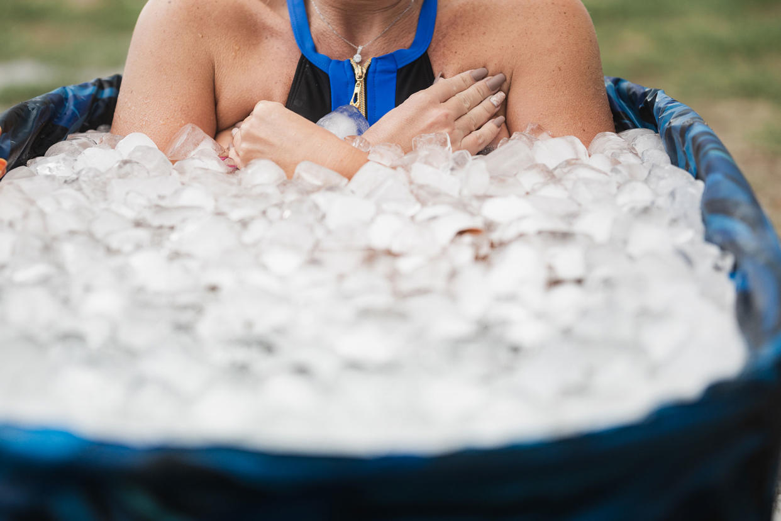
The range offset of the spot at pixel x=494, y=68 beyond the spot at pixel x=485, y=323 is 43 centimetres.
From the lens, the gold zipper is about 106 centimetres away.
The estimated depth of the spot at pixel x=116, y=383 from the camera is 59 centimetres.
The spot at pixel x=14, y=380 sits 59 centimetres from the camera.
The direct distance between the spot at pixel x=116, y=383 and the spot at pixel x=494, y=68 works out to 65 centimetres.
